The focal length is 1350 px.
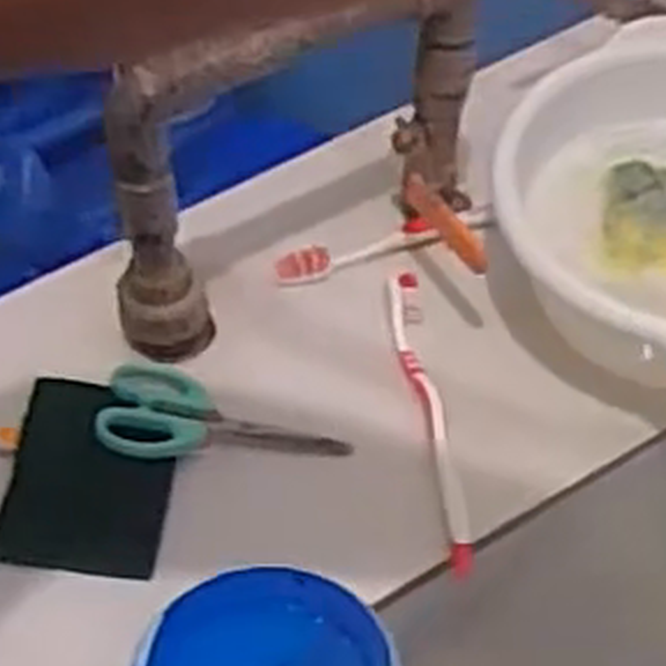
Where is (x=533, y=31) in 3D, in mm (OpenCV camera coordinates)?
(116, -173, 822)

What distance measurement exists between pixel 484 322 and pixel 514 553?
0.16 metres

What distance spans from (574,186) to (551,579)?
0.25 m

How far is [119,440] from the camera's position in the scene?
2.138 feet

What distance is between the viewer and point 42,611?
24.63 inches

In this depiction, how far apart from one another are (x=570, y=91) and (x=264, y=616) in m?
0.34

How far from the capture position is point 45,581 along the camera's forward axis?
2.057 feet

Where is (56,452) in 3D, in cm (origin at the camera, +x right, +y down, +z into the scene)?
(-13.6, 5.8, 66.0)

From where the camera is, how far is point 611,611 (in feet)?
2.81

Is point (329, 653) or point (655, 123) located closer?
point (329, 653)

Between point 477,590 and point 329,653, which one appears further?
point 477,590

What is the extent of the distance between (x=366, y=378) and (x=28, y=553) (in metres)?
0.19

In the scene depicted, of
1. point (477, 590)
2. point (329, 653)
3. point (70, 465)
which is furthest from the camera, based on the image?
point (477, 590)

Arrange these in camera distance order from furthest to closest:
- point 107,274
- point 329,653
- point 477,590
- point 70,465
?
point 477,590 > point 107,274 > point 70,465 > point 329,653

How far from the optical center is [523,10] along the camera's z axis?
80.5 centimetres

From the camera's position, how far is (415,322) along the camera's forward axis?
721 mm

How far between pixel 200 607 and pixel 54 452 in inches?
5.03

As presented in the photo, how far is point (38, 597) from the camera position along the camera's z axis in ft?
2.06

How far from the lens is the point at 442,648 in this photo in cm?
81.9

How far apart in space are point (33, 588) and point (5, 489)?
0.06m

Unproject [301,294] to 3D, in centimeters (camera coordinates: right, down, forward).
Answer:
(-1.7, -1.9, 72.8)

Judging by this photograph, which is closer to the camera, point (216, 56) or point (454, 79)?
point (216, 56)

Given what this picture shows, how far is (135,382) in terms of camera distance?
2.214 ft
